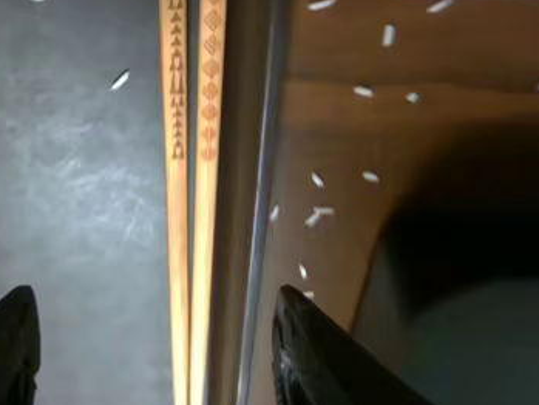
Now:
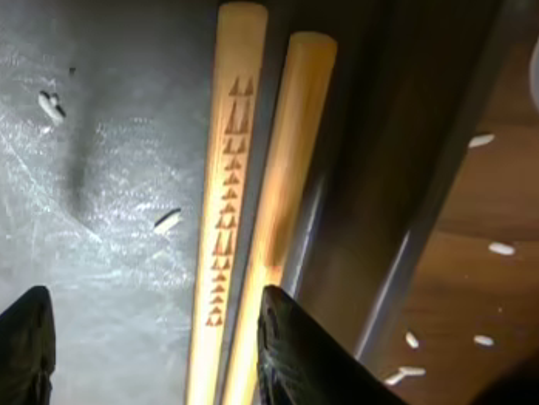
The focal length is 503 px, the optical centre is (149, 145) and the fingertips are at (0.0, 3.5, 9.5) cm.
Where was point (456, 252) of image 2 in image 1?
[329, 99]
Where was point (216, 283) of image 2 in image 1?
[176, 118]
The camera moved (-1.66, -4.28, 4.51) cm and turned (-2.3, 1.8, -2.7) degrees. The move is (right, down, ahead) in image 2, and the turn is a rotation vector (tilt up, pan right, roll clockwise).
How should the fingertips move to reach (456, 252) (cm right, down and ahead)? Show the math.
In image 1: (329, 99)
Lens distortion: small
With the camera's turn undone = (329, 99) rotated by (2.3, -1.8, 2.7) degrees = (314, 87)
Disparity in y = 87 - 252 = -165 px
Pixels from centre = 87 - 145 = -58 px
Depth = (focal length * move down - pixels from centre * move ahead) / disparity = (503 * (-4.28) - (-58) * 4.51) / (-165) = (-2152.84 - (-261.58)) / (-165) = -1891.26 / (-165) = 11.5 cm
Right of the camera = (x - centre x) * depth / focal length = (456 - 149) * 11.5 / 503 = 7.0 cm
Down from the camera = (y - centre y) * depth / focal length = (252 - 145) * 11.5 / 503 = 2.4 cm
Offset = (right, down, depth) - fingertips = (7.0, 2.4, 11.5) - (0.0, 3.5, 9.5) = (7.0, -1.1, 2.0) cm
Would the fingertips close on that exact spot? no
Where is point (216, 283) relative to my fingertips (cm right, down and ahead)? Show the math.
In image 1: (176, 118)
Lens distortion: small
With the camera's turn undone = (176, 118) rotated by (2.3, -1.8, 2.7) degrees = (162, 99)
Disparity in y = 99 - 283 = -184 px
Pixels from centre = 99 - 145 = -46 px
Depth = (focal length * move down - pixels from centre * move ahead) / disparity = (503 * (-4.28) - (-46) * 4.51) / (-184) = (-2152.84 - (-207.46)) / (-184) = -1945.38 / (-184) = 10.6 cm
Right of the camera = (x - centre x) * depth / focal length = (216 - 149) * 10.6 / 503 = 1.4 cm
Down from the camera = (y - centre y) * depth / focal length = (283 - 145) * 10.6 / 503 = 2.9 cm
Offset = (right, down, depth) - fingertips = (1.4, 2.9, 10.6) - (0.0, 3.5, 9.5) = (1.4, -0.6, 1.1) cm
Would the fingertips close on that exact spot? maybe
